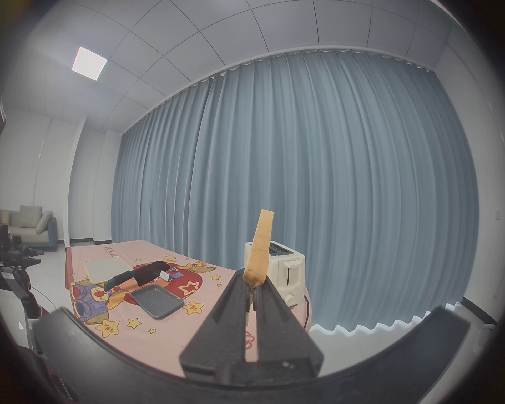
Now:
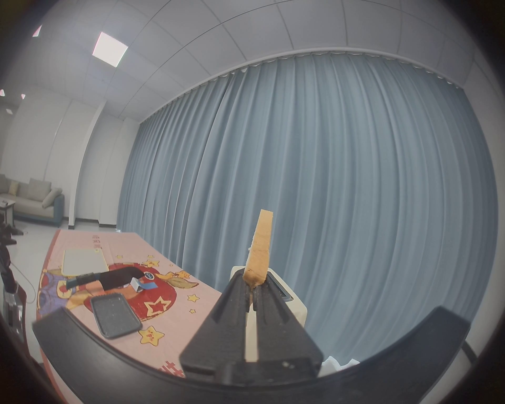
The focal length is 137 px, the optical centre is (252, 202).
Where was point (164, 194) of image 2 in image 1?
[159, 201]
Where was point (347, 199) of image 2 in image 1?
[327, 183]
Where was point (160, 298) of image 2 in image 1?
[189, 282]
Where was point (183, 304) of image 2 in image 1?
[210, 282]
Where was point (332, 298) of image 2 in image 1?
[327, 268]
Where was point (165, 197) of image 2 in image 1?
[162, 204]
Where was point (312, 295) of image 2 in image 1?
[310, 270]
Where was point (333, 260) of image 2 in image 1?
[323, 235]
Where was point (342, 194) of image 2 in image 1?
[322, 179]
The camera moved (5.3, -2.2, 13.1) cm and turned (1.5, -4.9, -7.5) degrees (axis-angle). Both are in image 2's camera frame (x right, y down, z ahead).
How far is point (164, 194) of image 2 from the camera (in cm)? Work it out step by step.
Match in image 1: (159, 201)
Lens distortion: too large to triangulate
Estimated depth ≈ 152.7 cm
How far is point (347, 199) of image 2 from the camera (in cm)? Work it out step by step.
Match in image 1: (327, 183)
Lens distortion: too large to triangulate
Estimated depth ≈ 72.1 cm
